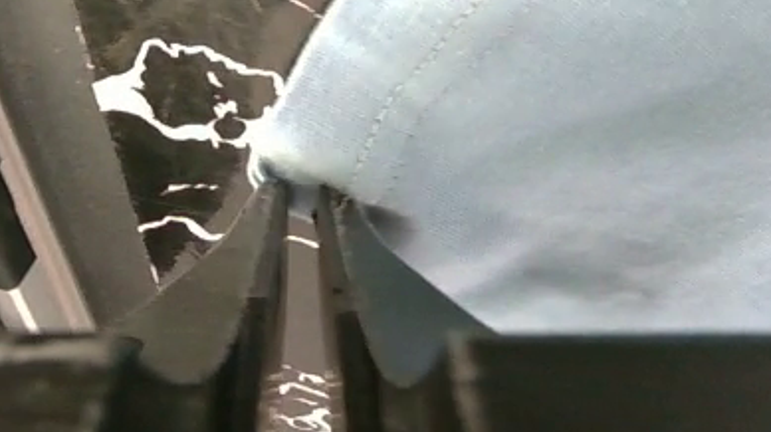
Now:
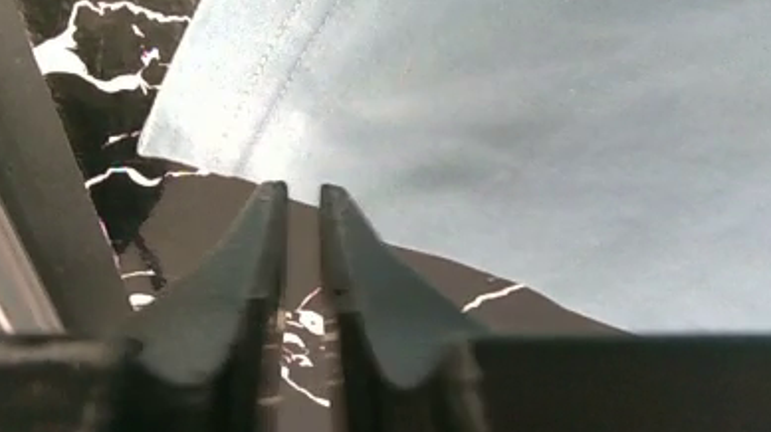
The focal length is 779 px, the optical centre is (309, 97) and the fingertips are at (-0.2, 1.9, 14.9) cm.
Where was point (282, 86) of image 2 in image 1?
[385, 158]
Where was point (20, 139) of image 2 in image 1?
[75, 160]
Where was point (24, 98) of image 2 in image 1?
[82, 121]
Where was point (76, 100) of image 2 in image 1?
[137, 142]
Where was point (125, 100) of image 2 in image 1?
[192, 150]
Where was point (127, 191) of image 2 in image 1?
[184, 242]
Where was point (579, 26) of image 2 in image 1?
out of view
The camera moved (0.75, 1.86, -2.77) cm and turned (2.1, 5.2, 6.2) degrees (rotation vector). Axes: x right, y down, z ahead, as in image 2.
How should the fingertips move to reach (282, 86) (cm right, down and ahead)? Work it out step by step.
Match in image 1: (385, 158)
Lens distortion: small
Without the rotation = (385, 158) rotated by (-2.1, -5.2, -6.2) degrees = (322, 182)
Disparity in y = 182 - 86 = 96 px
Pixels from centre = 182 - 97 = 85 px
Depth = (focal length * move down - pixels from centre * move ahead) / disparity = (779 * 1.86 - 85 * (-2.77)) / 96 = (1448.94 - (-235.45)) / 96 = 1684.39 / 96 = 17.5 cm
Right of the camera = (x - centre x) * depth / focal length = (282 - 309) * 17.5 / 779 = -0.6 cm
Down from the camera = (y - centre y) * depth / focal length = (86 - 97) * 17.5 / 779 = -0.2 cm
From the fingertips = (right, down, depth) - fingertips = (-0.6, -0.2, 17.5) - (-0.2, 1.9, 14.9) = (-0.4, -2.1, 2.6) cm
Is that point where the fingertips would close? no
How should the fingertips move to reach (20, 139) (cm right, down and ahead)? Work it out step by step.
Match in image 1: (75, 160)
Lens distortion: small
Without the rotation = (75, 160) rotated by (-2.1, -5.2, -6.2) degrees = (5, 221)
Disparity in y = 221 - 139 = 82 px
Pixels from centre = 221 - 97 = 124 px
Depth = (focal length * move down - pixels from centre * move ahead) / disparity = (779 * 1.86 - 124 * (-2.77)) / 82 = (1448.94 - (-343.48)) / 82 = 1792.42 / 82 = 21.9 cm
Right of the camera = (x - centre x) * depth / focal length = (20 - 309) * 21.9 / 779 = -8.1 cm
Down from the camera = (y - centre y) * depth / focal length = (139 - 97) * 21.9 / 779 = 1.2 cm
From the fingertips = (right, down, depth) - fingertips = (-8.1, 1.2, 21.9) - (-0.2, 1.9, 14.9) = (-7.9, -0.7, 7.0) cm
Is that point where the fingertips would close? no
